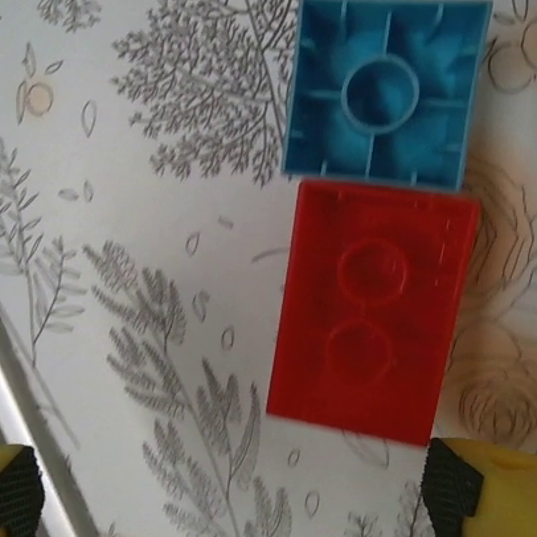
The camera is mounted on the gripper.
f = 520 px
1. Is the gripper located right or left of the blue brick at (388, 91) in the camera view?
left
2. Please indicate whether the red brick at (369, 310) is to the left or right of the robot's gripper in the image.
right
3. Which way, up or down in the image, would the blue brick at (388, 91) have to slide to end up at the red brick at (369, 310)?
down
